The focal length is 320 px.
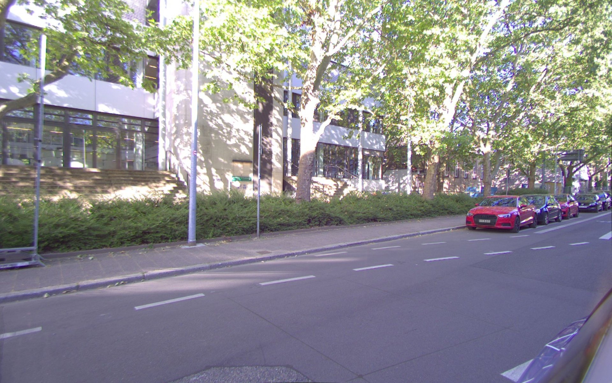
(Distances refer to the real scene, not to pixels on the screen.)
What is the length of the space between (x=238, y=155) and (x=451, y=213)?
1229 centimetres

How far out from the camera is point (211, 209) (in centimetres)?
922

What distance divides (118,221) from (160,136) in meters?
9.66

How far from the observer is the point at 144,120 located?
19.5m

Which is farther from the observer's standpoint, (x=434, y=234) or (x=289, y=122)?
(x=289, y=122)

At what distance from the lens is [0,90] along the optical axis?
1519cm

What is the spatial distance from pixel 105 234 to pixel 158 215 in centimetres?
134

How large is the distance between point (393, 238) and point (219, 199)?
5.83 metres

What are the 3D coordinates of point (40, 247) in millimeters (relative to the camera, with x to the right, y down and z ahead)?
(-5264, 1150, 6361)

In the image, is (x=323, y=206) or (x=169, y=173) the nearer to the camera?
(x=323, y=206)

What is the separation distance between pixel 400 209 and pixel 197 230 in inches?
368

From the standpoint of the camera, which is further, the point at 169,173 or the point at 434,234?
the point at 169,173

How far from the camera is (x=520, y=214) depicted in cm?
1238

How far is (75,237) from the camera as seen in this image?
21.9 ft

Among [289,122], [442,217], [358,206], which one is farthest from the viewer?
[289,122]

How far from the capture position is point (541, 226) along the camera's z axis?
45.4ft

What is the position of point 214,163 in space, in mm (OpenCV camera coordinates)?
(-4689, -1253, 17040)

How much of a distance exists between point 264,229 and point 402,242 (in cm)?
423

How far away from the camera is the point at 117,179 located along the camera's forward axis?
13907 millimetres

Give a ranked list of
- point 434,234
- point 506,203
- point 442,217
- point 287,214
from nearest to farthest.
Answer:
point 287,214
point 434,234
point 506,203
point 442,217

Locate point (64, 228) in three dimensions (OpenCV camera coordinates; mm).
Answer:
(-4888, 800, 6504)

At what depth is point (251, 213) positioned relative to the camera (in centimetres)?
967

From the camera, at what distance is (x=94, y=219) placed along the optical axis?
24.9 feet
